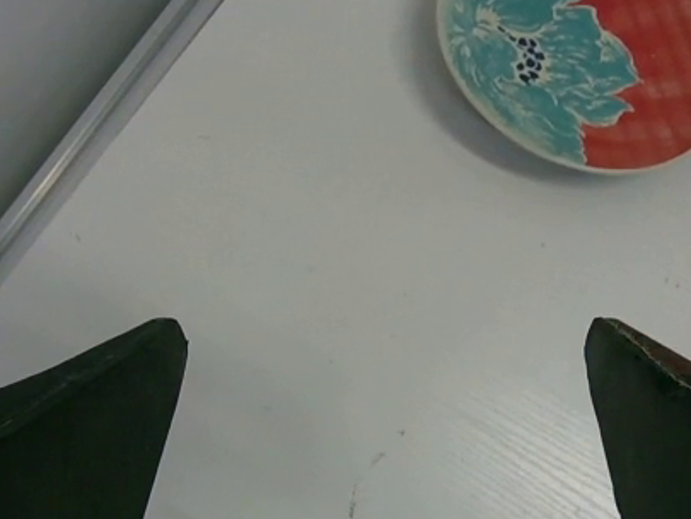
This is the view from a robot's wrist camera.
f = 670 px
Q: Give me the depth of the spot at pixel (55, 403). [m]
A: 0.102 meters
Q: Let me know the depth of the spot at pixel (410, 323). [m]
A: 0.422 meters
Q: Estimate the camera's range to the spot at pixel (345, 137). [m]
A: 0.455 meters
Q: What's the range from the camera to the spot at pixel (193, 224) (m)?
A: 0.442 meters
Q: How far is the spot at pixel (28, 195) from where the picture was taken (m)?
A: 0.466 meters
